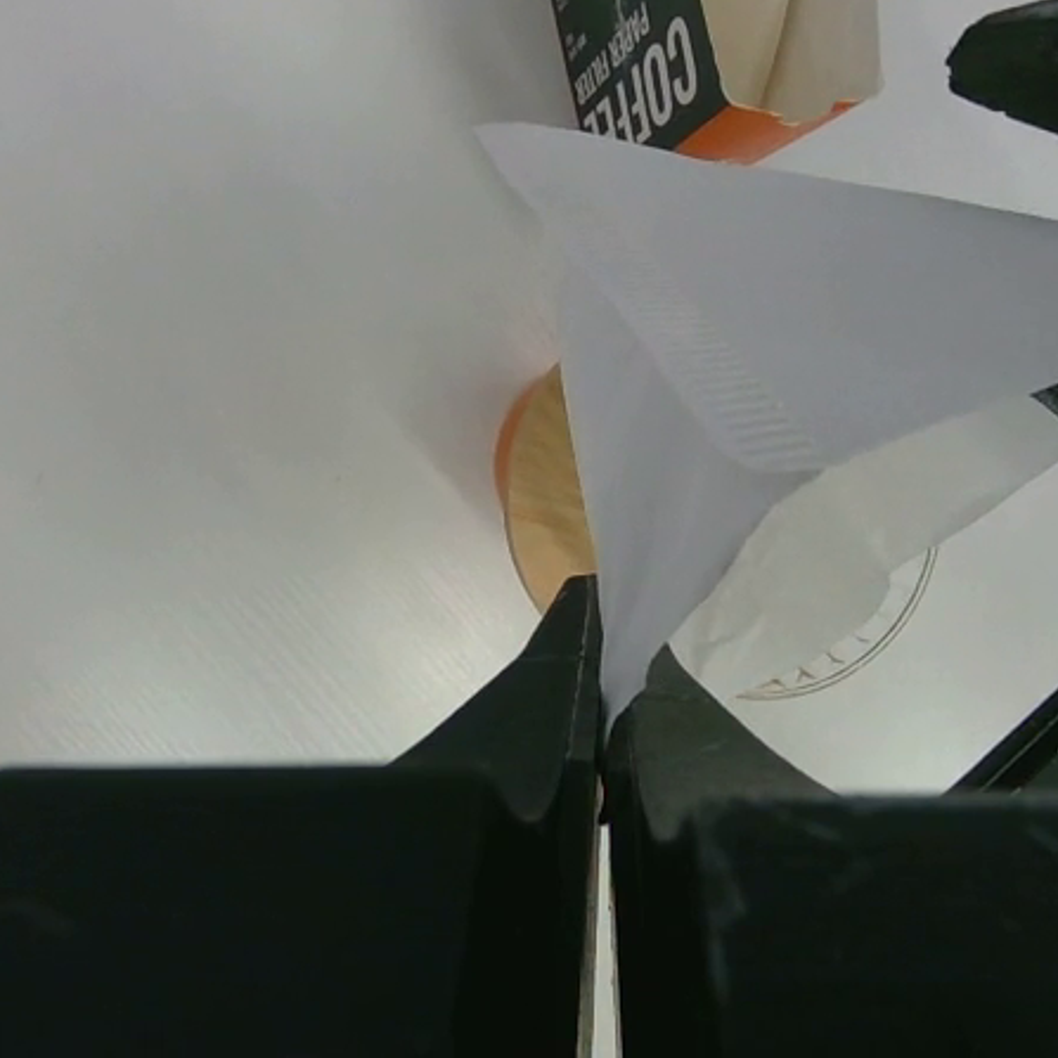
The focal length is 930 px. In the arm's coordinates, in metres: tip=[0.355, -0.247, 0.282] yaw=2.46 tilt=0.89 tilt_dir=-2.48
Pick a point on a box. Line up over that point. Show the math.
Box: pixel (661, 17)
Spot straight below the gripper: (449, 532)
Error right in the image ≈ 0.063 m
Error up in the image ≈ 0.180 m
Image right, in the arm's axes = (cos(yaw), sin(yaw)) = (cos(2.46), sin(2.46)) = (-0.777, 0.630)
Image up, in the arm's axes = (-sin(yaw), cos(yaw)) = (-0.630, -0.777)
Move = error right × image right + error up × image up = 0.063 × (-0.777, 0.630) + 0.180 × (-0.630, -0.777) = (-0.162, -0.100) m
Goal = tip + move = (0.355, -0.247) + (-0.162, -0.100) = (0.193, -0.347) m
Distance to move = √((-0.162)² + (-0.100)²) = 0.190 m
Lined up before moving (within 0.02 m)? 0.190 ≥ 0.02, so no
